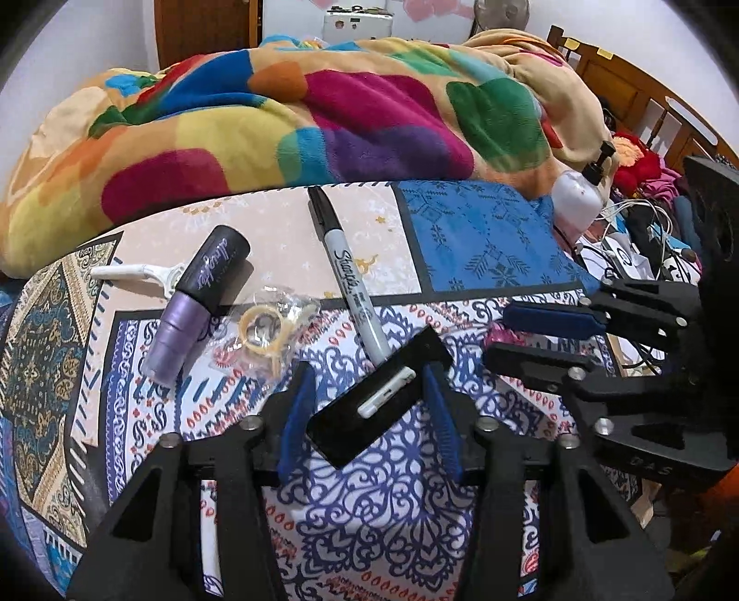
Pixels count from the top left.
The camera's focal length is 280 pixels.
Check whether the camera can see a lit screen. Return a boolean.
false
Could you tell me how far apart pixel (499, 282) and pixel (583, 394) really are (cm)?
~9.8 centimetres
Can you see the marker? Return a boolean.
true
